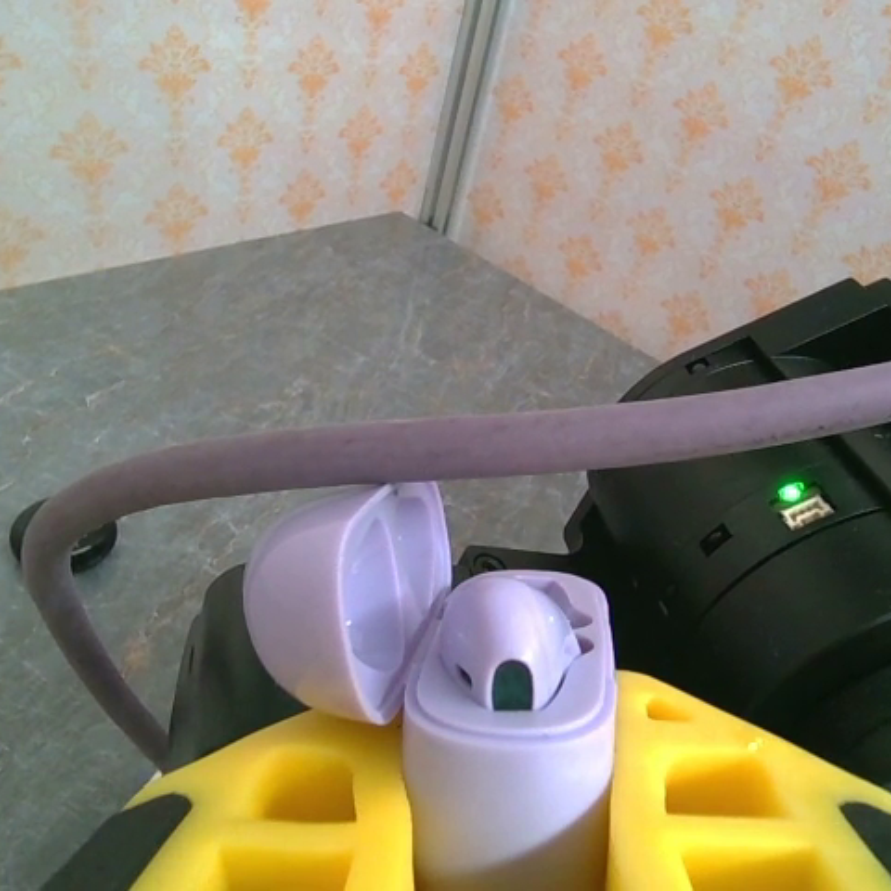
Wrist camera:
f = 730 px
Along the camera's viewing axis, the pale lilac plastic charging case seen at (348, 594) is six centimetres out.
The estimated depth of the seated earbud seen at (507, 641) from the camera is six centimetres.
